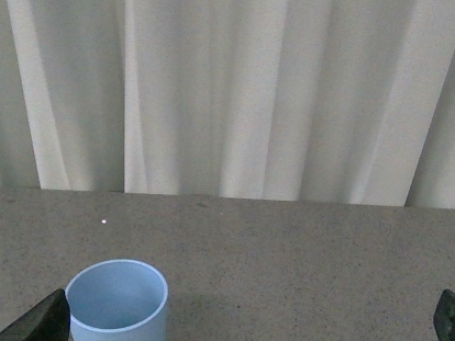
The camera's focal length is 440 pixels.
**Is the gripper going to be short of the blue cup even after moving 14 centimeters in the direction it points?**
Yes

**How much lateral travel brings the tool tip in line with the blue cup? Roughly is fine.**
9 centimeters left

